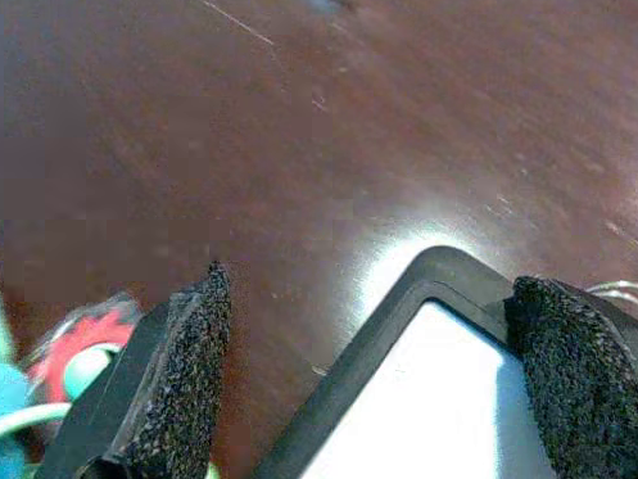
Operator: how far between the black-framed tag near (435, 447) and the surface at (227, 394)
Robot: It comes to 42 mm.
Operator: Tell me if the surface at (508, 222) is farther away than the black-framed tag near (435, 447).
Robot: Yes
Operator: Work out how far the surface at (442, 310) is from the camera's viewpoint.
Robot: That's 114 mm.
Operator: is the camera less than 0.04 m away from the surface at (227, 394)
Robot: No
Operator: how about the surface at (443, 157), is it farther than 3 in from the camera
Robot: Yes
